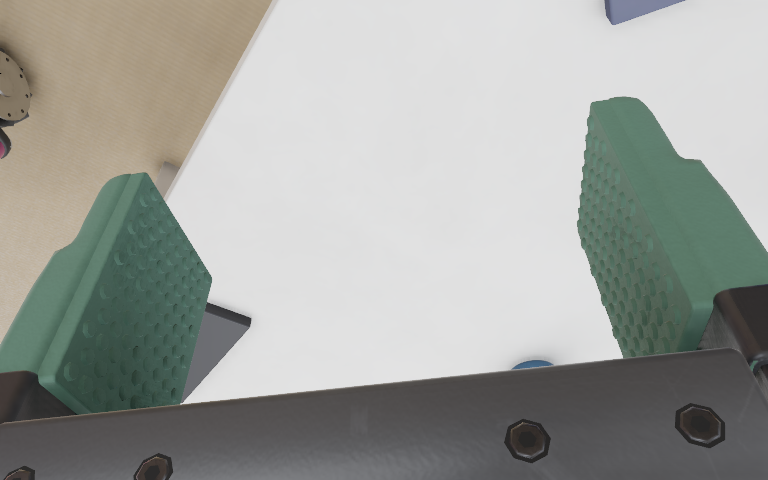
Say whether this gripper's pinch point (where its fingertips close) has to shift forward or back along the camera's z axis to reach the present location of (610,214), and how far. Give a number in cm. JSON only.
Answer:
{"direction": "back", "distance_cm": 2.5}

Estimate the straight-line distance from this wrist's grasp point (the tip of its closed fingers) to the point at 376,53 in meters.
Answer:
0.274

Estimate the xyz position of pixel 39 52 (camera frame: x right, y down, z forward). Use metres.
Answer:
(-0.531, -0.289, 0.859)

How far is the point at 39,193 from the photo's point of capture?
1064 millimetres

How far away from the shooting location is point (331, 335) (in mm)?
619

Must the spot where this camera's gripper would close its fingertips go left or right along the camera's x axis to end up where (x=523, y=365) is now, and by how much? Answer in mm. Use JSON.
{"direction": "right", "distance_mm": 167}

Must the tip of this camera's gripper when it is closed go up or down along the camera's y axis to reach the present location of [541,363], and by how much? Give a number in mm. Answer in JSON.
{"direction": "down", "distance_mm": 154}

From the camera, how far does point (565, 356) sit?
0.657 metres

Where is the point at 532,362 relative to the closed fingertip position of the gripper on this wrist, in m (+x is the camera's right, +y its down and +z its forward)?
(0.177, 0.153, 0.524)

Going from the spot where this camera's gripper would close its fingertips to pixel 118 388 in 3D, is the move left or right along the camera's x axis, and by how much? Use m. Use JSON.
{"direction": "left", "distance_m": 0.047}

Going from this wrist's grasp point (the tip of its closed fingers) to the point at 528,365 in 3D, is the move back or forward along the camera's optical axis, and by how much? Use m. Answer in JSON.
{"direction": "forward", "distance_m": 0.523}

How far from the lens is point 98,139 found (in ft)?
3.204

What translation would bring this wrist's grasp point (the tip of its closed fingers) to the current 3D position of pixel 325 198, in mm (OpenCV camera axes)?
(-47, -26, 342)

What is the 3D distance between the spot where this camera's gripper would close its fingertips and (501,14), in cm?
27.8

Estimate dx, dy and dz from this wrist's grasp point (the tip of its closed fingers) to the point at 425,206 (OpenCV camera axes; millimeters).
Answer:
(38, -20, 350)

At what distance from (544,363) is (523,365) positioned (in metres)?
0.024

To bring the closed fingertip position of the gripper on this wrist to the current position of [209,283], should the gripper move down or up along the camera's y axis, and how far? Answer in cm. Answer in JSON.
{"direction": "down", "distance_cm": 2.0}

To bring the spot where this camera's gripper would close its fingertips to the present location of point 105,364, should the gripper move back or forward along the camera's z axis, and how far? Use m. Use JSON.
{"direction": "back", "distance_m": 0.032}
